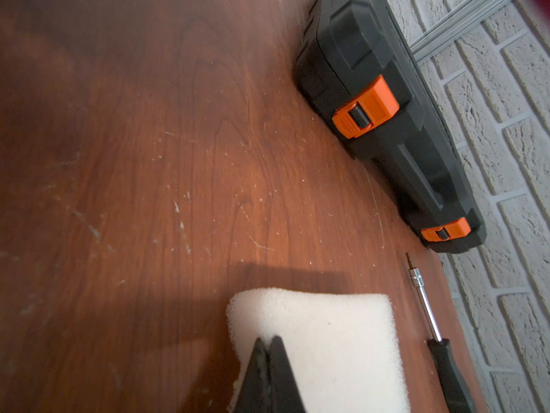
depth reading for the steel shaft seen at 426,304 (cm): 27.2
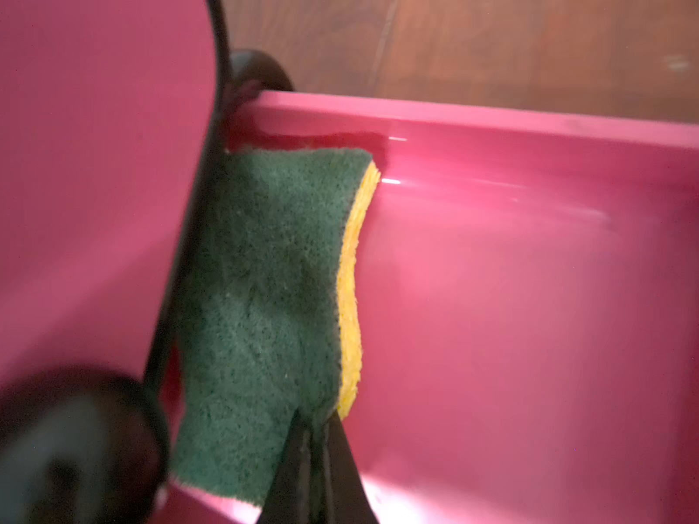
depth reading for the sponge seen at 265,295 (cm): 9.8
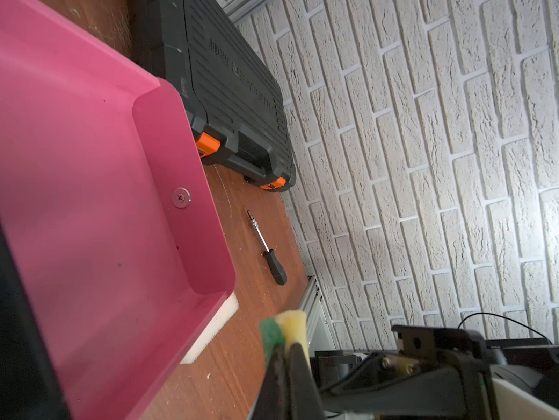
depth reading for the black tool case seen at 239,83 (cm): 42.0
